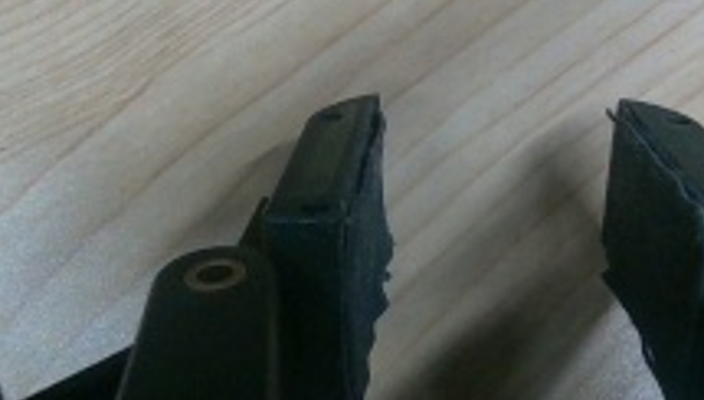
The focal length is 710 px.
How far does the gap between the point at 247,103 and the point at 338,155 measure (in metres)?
0.040

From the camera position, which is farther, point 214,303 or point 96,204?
point 96,204

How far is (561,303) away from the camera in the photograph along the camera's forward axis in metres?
0.104

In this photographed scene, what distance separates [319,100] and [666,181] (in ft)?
0.196

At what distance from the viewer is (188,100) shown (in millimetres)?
118

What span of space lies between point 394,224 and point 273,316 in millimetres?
45

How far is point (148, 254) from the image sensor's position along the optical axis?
0.111m

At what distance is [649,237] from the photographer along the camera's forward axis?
79 mm

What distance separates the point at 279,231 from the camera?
7.3 cm

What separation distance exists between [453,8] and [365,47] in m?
0.017

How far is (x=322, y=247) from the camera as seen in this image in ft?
0.237

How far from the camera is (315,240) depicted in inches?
2.84

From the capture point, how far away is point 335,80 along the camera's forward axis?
11.7cm

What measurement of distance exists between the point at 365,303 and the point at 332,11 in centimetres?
6.0

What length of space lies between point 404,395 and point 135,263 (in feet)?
0.145

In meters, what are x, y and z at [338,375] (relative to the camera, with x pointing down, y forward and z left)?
(0.018, 0.078, 0.001)

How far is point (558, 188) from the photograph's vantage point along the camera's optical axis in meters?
0.109

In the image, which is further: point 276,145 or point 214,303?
point 276,145

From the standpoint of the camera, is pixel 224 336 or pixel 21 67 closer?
pixel 224 336

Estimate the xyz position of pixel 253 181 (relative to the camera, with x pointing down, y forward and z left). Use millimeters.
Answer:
(-3, 113, 15)

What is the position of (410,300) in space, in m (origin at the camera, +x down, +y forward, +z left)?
(0.015, 0.106, -0.009)
